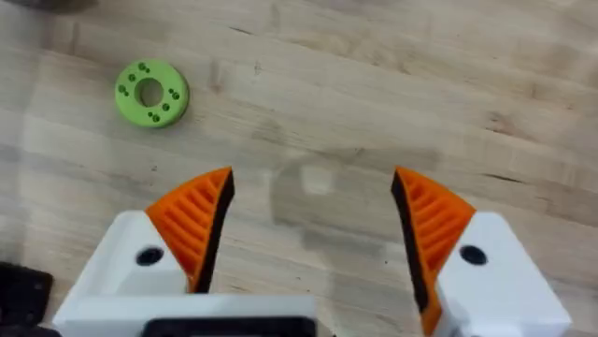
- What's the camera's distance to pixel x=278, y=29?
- approx. 46.5 cm
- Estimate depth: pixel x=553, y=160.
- approx. 47.1 cm
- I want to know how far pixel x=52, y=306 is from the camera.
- approx. 46.4 cm
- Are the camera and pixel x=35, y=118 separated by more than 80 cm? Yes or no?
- no
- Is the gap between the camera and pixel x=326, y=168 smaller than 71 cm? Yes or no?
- yes
